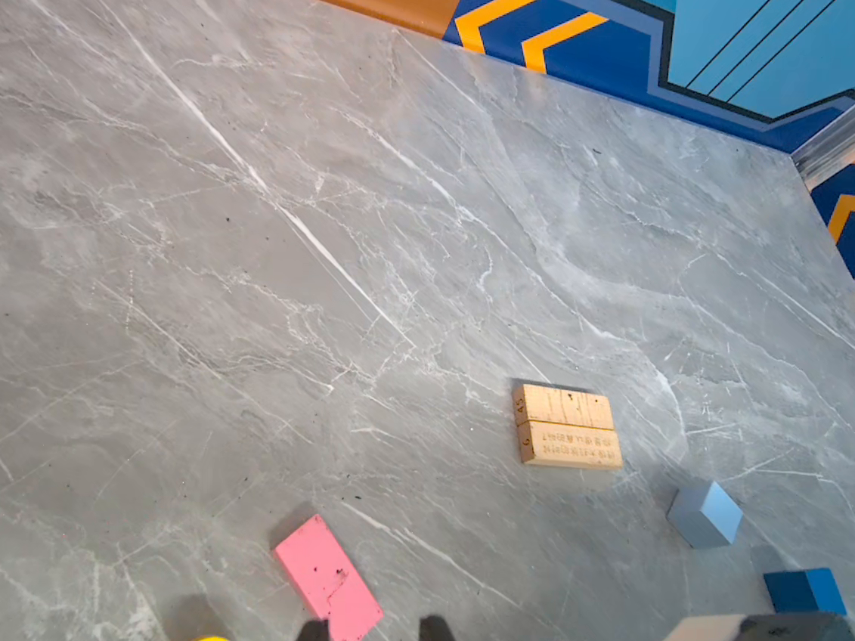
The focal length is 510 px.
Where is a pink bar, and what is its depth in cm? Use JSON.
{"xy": [336, 594], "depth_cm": 26.0}
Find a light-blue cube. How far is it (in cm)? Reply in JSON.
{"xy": [704, 515], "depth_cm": 34.8}
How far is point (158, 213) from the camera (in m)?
0.326
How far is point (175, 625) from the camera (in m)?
0.244
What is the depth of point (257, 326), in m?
0.320
